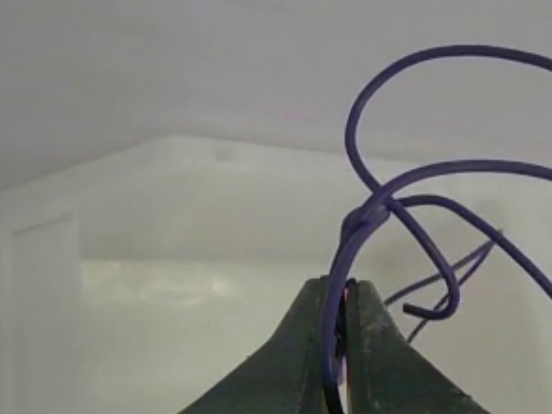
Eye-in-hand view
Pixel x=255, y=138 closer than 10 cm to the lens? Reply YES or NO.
NO.
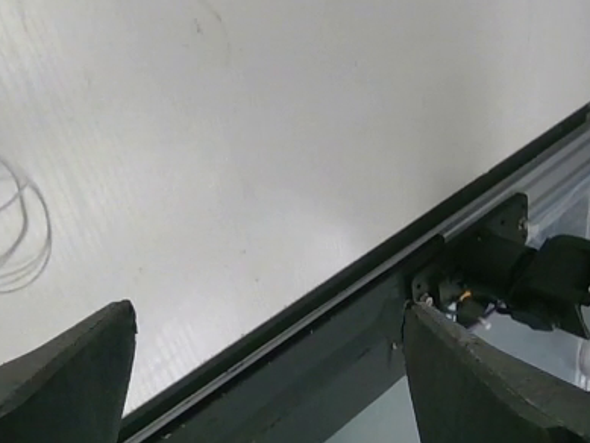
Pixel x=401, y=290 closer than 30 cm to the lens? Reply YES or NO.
NO.
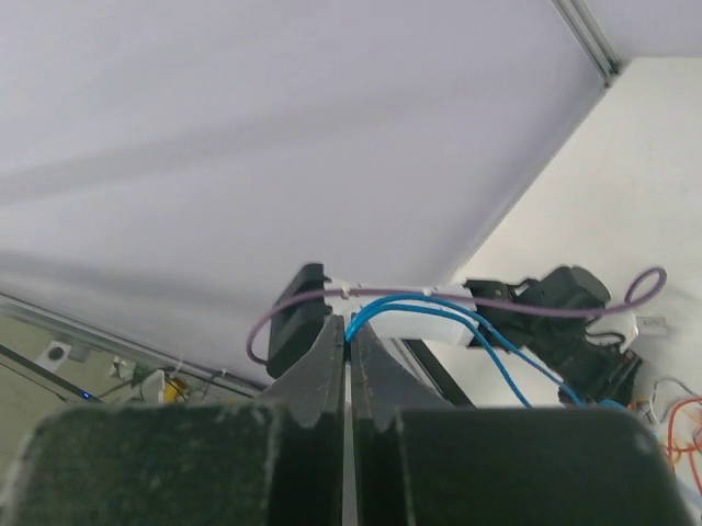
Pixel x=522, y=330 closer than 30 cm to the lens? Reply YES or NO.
NO.
